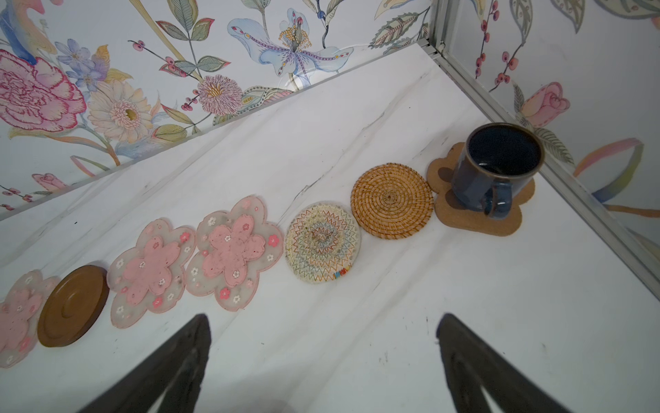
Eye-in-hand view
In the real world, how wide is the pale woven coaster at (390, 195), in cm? 10.5 centimeters
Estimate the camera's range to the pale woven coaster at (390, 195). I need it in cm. Roughly 31.6 centimeters from the viewpoint.
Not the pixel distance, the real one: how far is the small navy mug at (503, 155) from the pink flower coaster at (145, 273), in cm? That's roughly 50.7 centimeters.
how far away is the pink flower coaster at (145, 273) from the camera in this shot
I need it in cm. Depth: 35.9 centimeters.
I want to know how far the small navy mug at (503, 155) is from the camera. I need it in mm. I'd estimate 251 millimeters.
